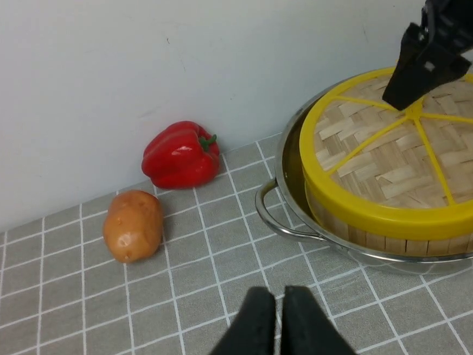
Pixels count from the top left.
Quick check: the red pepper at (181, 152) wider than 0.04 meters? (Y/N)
Y
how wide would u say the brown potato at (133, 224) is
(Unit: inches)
2.4 inches
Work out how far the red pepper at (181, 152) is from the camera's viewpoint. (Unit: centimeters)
55.6 centimeters
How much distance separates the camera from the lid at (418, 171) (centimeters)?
44.6 centimeters
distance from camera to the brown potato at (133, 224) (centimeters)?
51.0 centimeters
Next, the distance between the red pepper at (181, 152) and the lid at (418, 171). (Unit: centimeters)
26.0 centimeters
